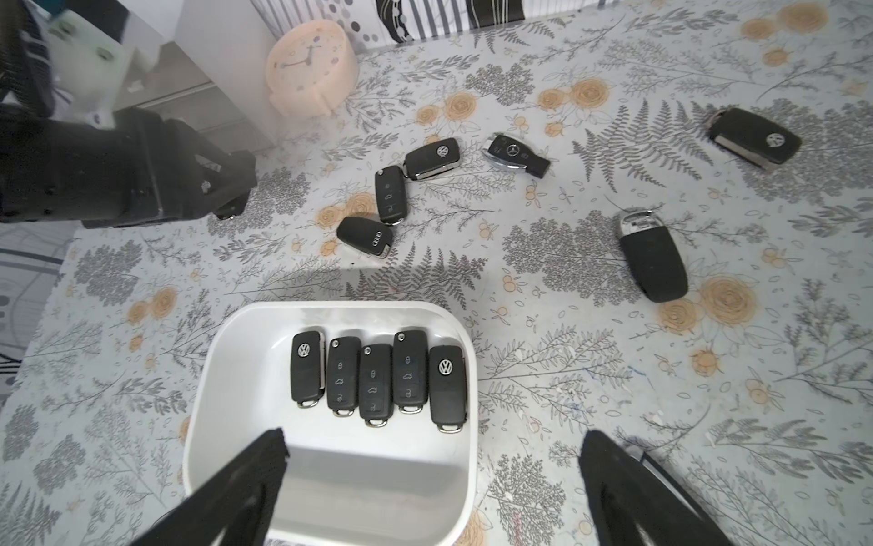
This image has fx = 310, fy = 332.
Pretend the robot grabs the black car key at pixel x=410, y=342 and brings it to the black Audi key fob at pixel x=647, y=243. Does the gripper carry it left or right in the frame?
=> right
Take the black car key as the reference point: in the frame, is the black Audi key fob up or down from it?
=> up
